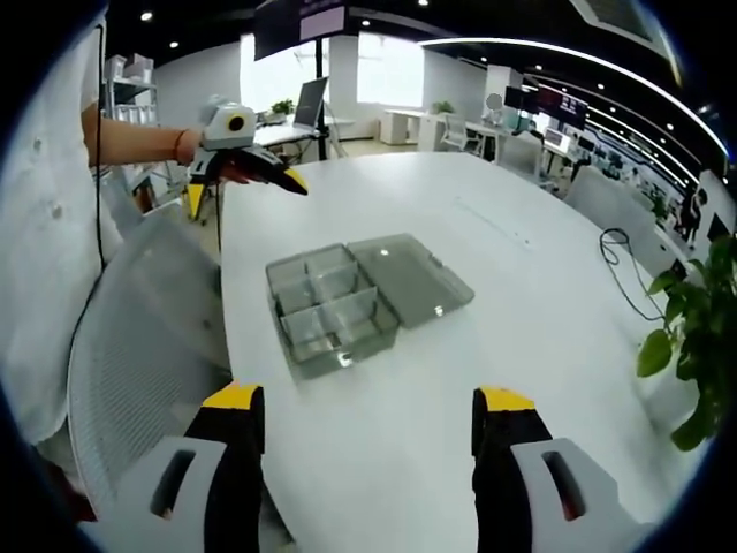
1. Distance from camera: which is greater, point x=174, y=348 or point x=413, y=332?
Point x=413, y=332 lies farther out.
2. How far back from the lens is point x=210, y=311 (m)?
0.298 meters, roughly.
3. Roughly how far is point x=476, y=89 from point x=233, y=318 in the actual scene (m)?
Around 6.809 meters.
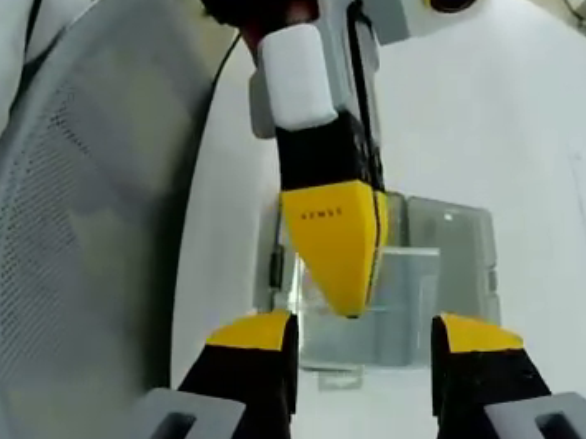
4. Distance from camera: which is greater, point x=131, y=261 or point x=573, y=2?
Point x=573, y=2 lies farther out.
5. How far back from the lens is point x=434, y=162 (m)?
0.384 meters, roughly.
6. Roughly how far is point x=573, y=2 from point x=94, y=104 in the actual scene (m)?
Around 4.099 meters.
